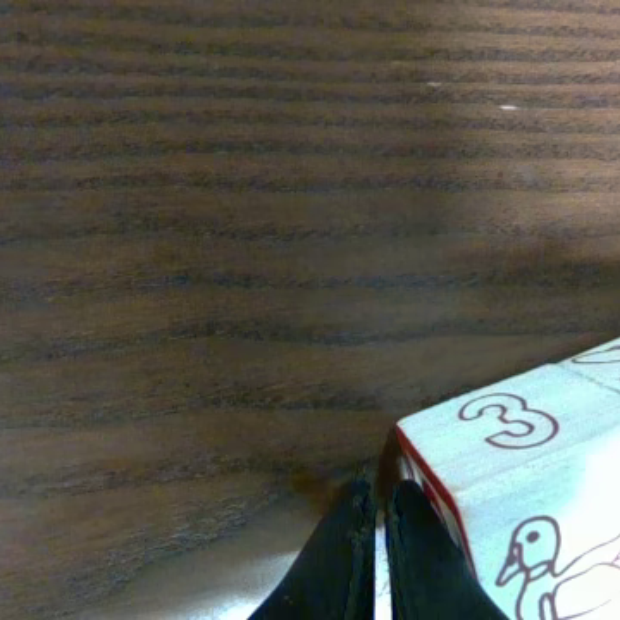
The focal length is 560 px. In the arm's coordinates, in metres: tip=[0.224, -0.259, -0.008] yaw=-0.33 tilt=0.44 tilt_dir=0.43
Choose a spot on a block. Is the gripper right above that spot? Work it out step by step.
Block: pixel (603, 505)
Where the gripper would land: (374, 503)
Offset right in the image: about 0.024 m
Offset up in the image: about 0.010 m
Image right, in the arm's axes = (cos(yaw), sin(yaw)) = (cos(-0.33), sin(-0.33)) = (0.946, -0.324)
Image up, in the arm's axes = (-sin(yaw), cos(yaw)) = (0.324, 0.946)
Move = offset right * image right + offset up * image up = 0.024 * (0.946, -0.324) + 0.010 * (0.324, 0.946) = (0.026, 0.002) m
New position = tip + move = (0.224, -0.259) + (0.026, 0.002) = (0.250, -0.257) m
Distance to move = sqrt(0.026^2 + 0.002^2) = 0.026 m
Lined up (within 0.02 m)? 0.026 >= 0.02, so no
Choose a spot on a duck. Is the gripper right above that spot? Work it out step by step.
Duck: pixel (572, 588)
Where the gripper would land: (374, 503)
Offset right in the image: about 0.020 m
Offset up in the image: about -0.002 m
Image right, in the arm's axes = (cos(yaw), sin(yaw)) = (cos(-0.33), sin(-0.33)) = (0.946, -0.324)
Image up, in the arm's axes = (-sin(yaw), cos(yaw)) = (0.324, 0.946)
Move = offset right * image right + offset up * image up = 0.020 * (0.946, -0.324) + (-0.002) * (0.324, 0.946) = (0.018, -0.008) m
New position = tip + move = (0.224, -0.259) + (0.018, -0.008) = (0.242, -0.267) m
Distance to move = sqrt(0.018^2 + (-0.008)^2) = 0.01970 m
Lined up (within 0.02 m)? 0.01970 < 0.02, so yes
